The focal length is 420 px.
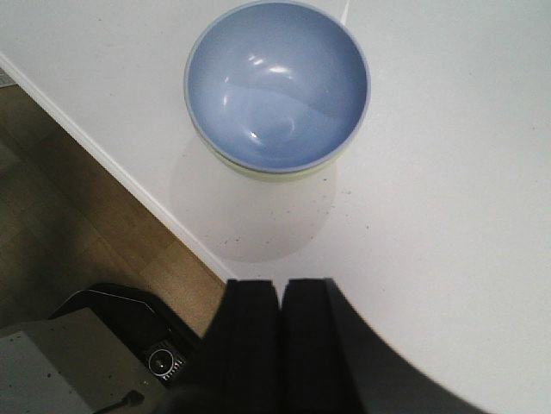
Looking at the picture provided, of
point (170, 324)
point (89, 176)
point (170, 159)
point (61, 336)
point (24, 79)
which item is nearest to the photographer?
point (170, 159)

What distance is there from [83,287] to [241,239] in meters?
0.882

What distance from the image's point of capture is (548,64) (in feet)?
1.351

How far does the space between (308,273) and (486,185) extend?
0.566 ft

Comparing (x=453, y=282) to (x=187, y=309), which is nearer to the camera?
(x=453, y=282)

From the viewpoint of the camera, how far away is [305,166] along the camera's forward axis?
0.946 feet

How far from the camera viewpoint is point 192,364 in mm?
81

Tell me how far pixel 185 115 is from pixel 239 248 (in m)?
0.133

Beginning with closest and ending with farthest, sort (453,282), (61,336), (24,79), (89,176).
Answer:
(453,282), (24,79), (61,336), (89,176)

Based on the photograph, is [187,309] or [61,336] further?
[187,309]

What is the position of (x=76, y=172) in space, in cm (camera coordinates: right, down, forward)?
(-54.4, -6.7, 118.3)

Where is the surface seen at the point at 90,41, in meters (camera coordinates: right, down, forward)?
(-0.172, -0.147, 0.406)

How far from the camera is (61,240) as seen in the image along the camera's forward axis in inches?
43.98

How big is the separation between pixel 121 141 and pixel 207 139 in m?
0.115

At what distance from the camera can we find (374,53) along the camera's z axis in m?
0.412

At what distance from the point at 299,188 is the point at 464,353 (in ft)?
0.581

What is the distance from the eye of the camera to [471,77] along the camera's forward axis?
40.4cm

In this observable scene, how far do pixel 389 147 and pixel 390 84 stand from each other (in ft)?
0.220

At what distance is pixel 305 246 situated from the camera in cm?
34.3

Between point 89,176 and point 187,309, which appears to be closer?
point 187,309

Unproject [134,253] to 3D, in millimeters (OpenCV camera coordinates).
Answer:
(-360, 146, 1110)

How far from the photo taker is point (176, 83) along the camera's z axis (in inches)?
15.49

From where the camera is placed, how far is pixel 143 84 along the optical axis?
0.392 meters
